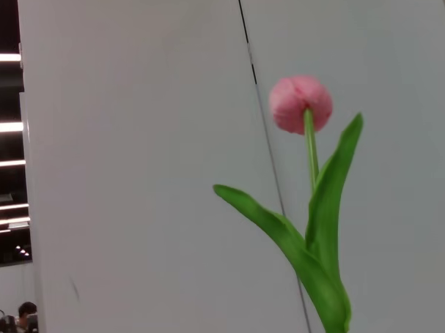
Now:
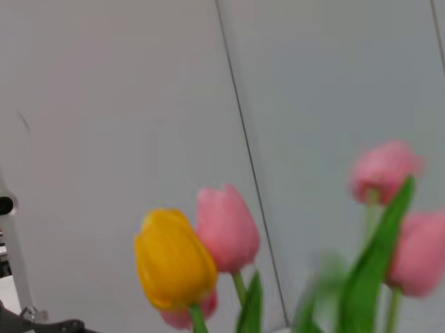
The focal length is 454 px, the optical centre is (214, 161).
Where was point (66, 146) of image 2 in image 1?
[121, 323]
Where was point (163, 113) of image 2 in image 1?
[224, 285]
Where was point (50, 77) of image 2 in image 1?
[112, 249]
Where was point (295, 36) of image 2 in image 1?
[367, 216]
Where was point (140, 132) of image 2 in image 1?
[198, 307]
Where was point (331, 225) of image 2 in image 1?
out of view
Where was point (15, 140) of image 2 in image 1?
[70, 316]
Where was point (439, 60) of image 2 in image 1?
out of view
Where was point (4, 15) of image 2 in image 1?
[76, 190]
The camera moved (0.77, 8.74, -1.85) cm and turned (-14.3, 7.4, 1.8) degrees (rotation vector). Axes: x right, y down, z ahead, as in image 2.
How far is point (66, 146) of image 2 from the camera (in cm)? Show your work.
Same point in image 1: (121, 323)
Lens distortion: small
Corrected for the turn = (121, 323) rotated by (14.3, -7.4, -1.8) degrees = (68, 210)
Shift in y = 210 - 146 = 64 px
Pixels from centre = 210 - 161 = 49 px
Depth = (focal length * move down - pixels from centre * move ahead) / shift = (454 * 8.74 - 49 * (-1.85)) / 64 = (3967.96 - (-90.65)) / 64 = 4058.61 / 64 = 63.4 cm
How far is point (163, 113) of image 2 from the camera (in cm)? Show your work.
Same point in image 1: (224, 285)
Lens distortion: small
Corrected for the turn = (224, 285) rotated by (14.3, -7.4, -1.8) degrees = (168, 169)
Shift in y = 169 - 113 = 56 px
Pixels from centre = 169 - 161 = 8 px
Depth = (focal length * move down - pixels from centre * move ahead) / shift = (454 * 8.74 - 8 * (-1.85)) / 56 = (3967.96 - (-14.8)) / 56 = 3982.76 / 56 = 71.1 cm
